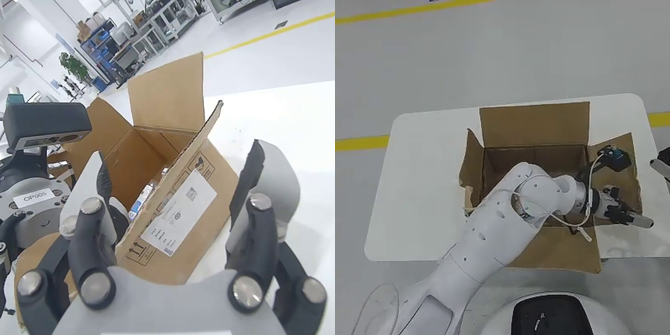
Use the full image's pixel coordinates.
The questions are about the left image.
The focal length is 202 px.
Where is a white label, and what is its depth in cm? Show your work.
Location: (180, 212)
Edges: (155, 247), (206, 181)
Size in the image = √((206 - 155)² + (247 - 181)²) = 83 px
True size ≈ 12.9 cm
Distance from the camera = focal length × true size / size in the image = 202 × 12.9 / 83 = 31.4 cm
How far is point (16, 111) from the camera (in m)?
0.157
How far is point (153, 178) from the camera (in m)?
0.626
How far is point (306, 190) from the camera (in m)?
0.319
